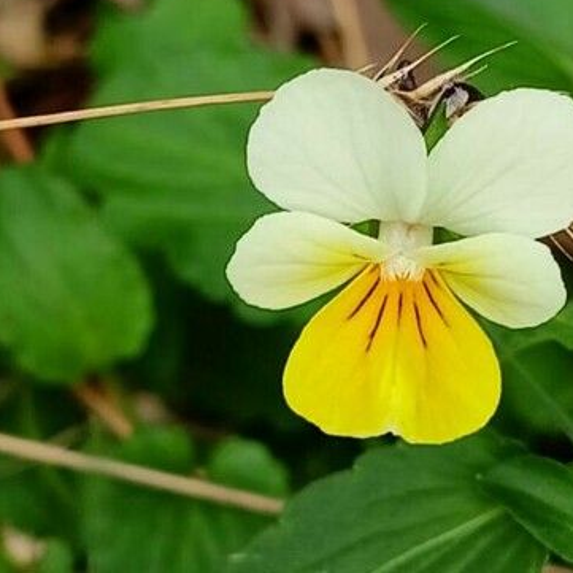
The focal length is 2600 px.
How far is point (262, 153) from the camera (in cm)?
14.1
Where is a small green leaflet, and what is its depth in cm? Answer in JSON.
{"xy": [181, 146], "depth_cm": 20.2}
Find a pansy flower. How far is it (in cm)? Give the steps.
Pixel: (402, 267)
Opposite edges: (319, 426), (503, 92)
Apparent span = sqrt((503 - 319)^2 + (426 - 92)^2) = 381 px
Physical span ≈ 2.1 cm
Distance from the camera = focal length * physical span / apparent span = 2600 * 2.1 / 381 = 14.3 cm
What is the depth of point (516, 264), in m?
0.141
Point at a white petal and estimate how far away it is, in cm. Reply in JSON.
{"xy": [338, 149], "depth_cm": 14.2}
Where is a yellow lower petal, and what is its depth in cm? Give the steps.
Pixel: (394, 364)
Opposite edges: (289, 357), (499, 369)
Apparent span = sqrt((499 - 289)^2 + (369 - 357)^2) = 210 px
Physical span ≈ 1.2 cm
Distance from the camera = focal length * physical span / apparent span = 2600 * 1.2 / 210 = 14.9 cm
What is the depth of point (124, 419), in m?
0.214
